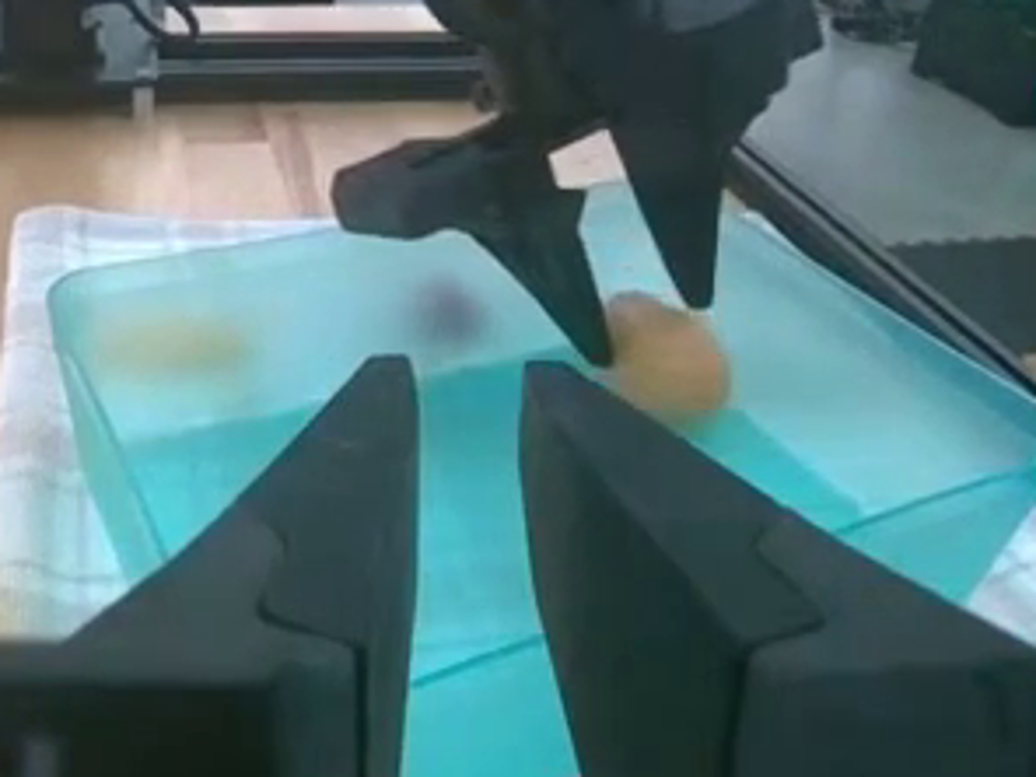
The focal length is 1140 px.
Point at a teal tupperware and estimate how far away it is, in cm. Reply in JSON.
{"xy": [869, 428], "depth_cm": 38.8}
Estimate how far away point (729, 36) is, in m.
0.34
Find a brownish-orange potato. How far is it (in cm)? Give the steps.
Pixel: (670, 376)
Edge pixels: (617, 357), (722, 357)
Size in pixels = 722 - 617 = 105 px
Actual size ~ 3.8 cm
Distance from the camera = focal length * actual size / size in pixels = 1140 * 3.8 / 105 = 41.3 cm
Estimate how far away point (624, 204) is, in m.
0.45
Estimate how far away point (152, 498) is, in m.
0.37
